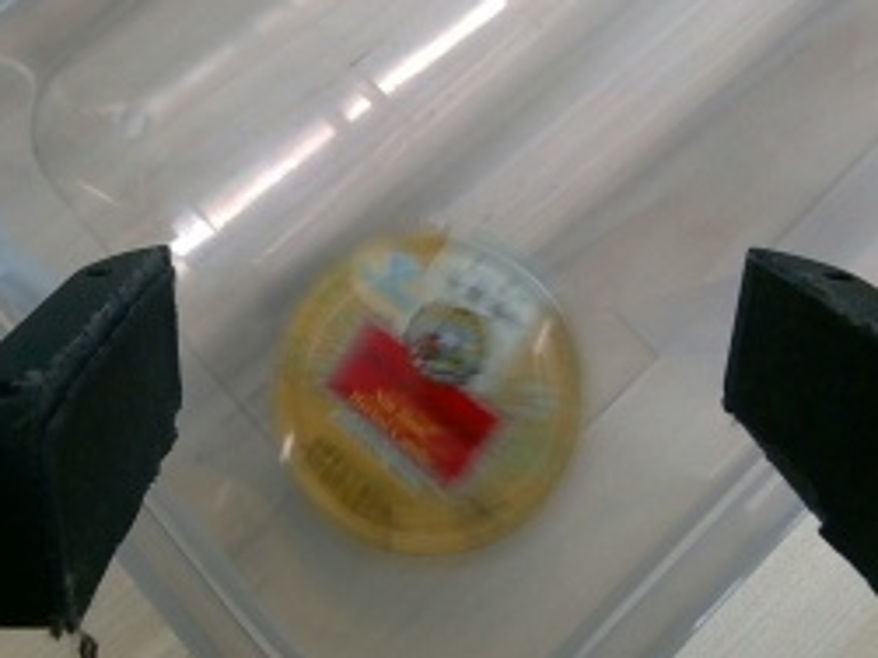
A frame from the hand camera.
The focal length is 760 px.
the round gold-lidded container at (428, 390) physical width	7.2 cm.
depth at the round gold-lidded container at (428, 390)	17.7 cm.
